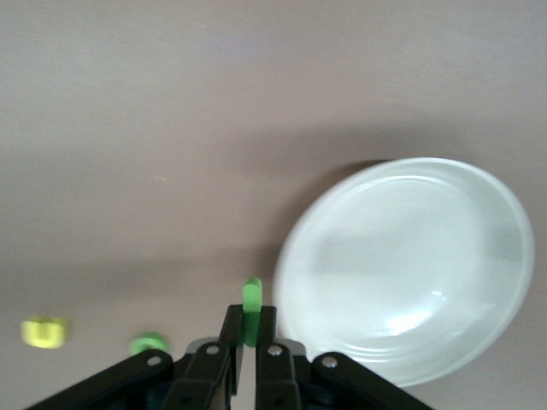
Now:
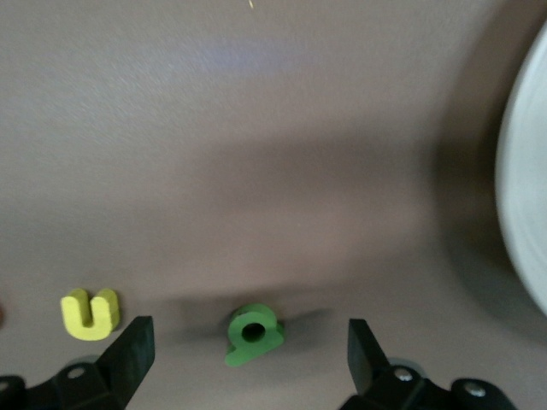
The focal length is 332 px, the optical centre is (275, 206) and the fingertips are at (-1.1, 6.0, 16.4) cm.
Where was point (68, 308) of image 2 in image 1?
[28, 328]
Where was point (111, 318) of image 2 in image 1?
[61, 334]
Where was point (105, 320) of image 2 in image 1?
[55, 335]
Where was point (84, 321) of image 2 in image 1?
[40, 336]
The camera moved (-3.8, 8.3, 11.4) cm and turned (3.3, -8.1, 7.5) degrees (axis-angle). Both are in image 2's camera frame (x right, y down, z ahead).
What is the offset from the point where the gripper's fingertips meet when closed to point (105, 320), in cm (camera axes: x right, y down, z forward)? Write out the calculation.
Match in image 1: (55, 335)
Lens distortion: too large to triangulate
Depth by eye ≈ 15.8 cm
Right of the camera = (x − centre x) × depth ÷ focal length = (105 − 275) × 15.8 ÷ 332 = -8.1 cm
Down from the camera = (y − centre y) × depth ÷ focal length = (320 − 206) × 15.8 ÷ 332 = 5.4 cm
From the fingertips = (right, down, depth) − fingertips = (-8.1, 5.4, 15.8) − (-1.1, 6.0, 16.4) = (-7.0, -0.6, -0.6) cm
If I closed now, would that point be between the fingertips? no
